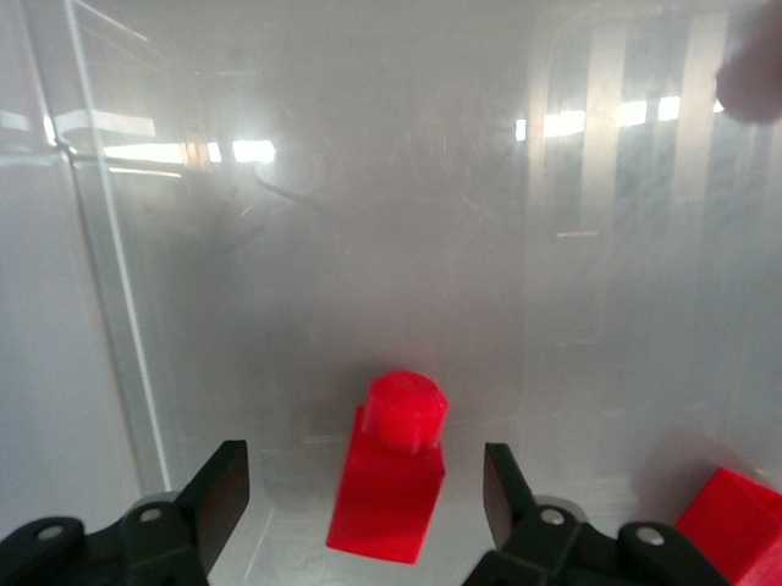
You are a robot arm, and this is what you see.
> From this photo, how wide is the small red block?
30 millimetres
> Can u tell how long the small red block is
60 millimetres
